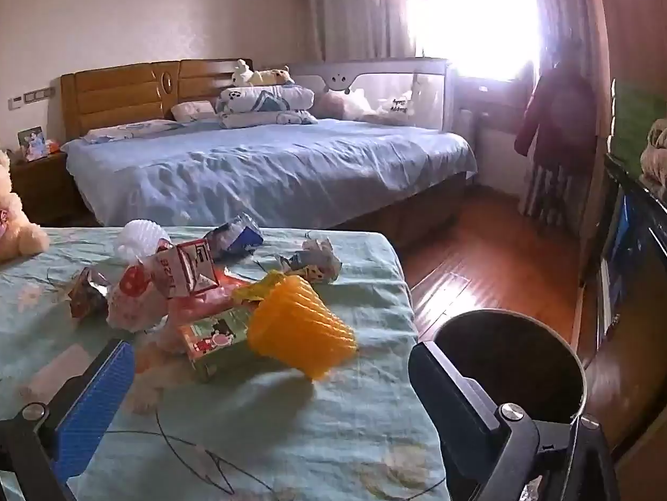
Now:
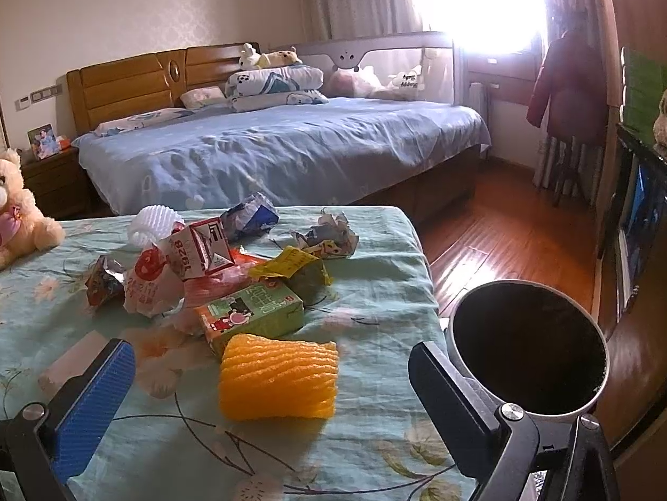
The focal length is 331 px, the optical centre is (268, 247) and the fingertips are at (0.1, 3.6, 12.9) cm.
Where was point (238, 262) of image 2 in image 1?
[222, 283]
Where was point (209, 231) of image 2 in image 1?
[196, 252]
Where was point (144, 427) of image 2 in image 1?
[126, 442]
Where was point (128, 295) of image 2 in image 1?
[112, 309]
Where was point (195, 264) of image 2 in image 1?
[180, 284]
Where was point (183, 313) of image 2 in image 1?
[166, 331]
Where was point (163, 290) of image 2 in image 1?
[147, 307]
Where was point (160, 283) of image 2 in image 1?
[145, 300]
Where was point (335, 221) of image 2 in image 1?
[319, 246]
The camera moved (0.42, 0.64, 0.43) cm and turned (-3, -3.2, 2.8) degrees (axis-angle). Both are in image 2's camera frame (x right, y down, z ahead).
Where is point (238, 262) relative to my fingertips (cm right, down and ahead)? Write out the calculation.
Match in image 1: (222, 283)
Lens distortion: small
With the camera's turn undone = (222, 283) rotated by (3, 3.2, -2.8) degrees = (242, 267)
Parallax in y = 267 - 262 = 5 px, too small to triangulate
Estimated depth ≈ 33.4 cm
Right of the camera = (x - centre x) · depth / focal length = (238 - 268) · 33.4 / 331 = -3.0 cm
Down from the camera = (y - centre y) · depth / focal length = (262 - 247) · 33.4 / 331 = 1.5 cm
Offset = (right, down, depth) - fingertips = (-3.0, 1.5, 33.4) - (0.1, 3.6, 12.9) = (-3.1, -2.1, 20.5) cm
Between the fingers? no
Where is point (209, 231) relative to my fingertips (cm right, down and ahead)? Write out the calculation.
Match in image 1: (196, 252)
Lens distortion: small
With the camera's turn undone = (196, 252) rotated by (3, 3.2, -2.8) degrees = (215, 238)
Parallax in y = 238 - 231 = 7 px, too small to triangulate
Estimated depth ≈ 28.8 cm
Right of the camera = (x - centre x) · depth / focal length = (209 - 268) · 28.8 / 331 = -5.1 cm
Down from the camera = (y - centre y) · depth / focal length = (231 - 247) · 28.8 / 331 = -1.4 cm
Offset = (right, down, depth) - fingertips = (-5.1, -1.4, 28.8) - (0.1, 3.6, 12.9) = (-5.2, -5.0, 15.9) cm
Between the fingers? no
